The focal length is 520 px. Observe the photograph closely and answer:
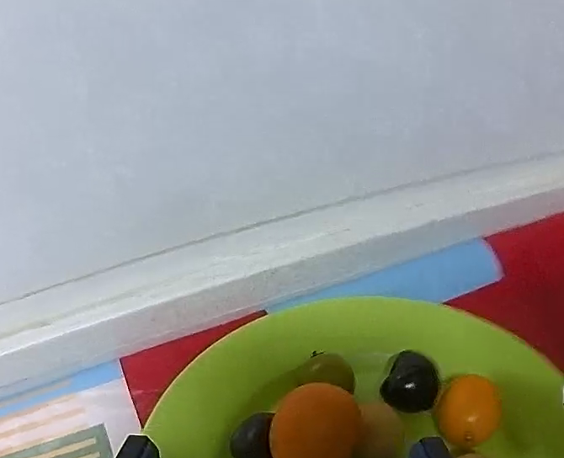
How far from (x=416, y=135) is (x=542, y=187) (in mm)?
123

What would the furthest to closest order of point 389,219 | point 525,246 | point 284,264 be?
point 525,246
point 389,219
point 284,264

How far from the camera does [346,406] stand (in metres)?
0.19

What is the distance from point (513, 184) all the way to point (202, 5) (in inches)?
9.47

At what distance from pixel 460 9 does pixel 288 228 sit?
0.515ft

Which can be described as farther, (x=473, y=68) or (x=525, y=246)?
(x=525, y=246)

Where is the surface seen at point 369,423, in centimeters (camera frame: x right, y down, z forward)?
(3.8, 8.2, 20.5)

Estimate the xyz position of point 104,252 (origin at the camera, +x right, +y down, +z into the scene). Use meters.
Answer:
(-0.088, 0.010, 0.247)

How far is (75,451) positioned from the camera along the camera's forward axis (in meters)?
0.22

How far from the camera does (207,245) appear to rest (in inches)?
10.63

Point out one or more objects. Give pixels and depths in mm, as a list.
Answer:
- white wall (164,98): 222 mm
- dark plum (252,443): 201 mm
- small orange (469,409): 203 mm
- pale green fruit (380,432): 203 mm
- large orange (316,430): 183 mm

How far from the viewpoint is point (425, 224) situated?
30.6 centimetres

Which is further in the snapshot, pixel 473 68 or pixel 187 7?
pixel 473 68

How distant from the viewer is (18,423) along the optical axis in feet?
0.75

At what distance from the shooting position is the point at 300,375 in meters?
0.24

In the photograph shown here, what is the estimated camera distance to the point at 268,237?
0.28 metres

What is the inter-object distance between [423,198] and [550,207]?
0.12m

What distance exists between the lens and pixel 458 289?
301 mm
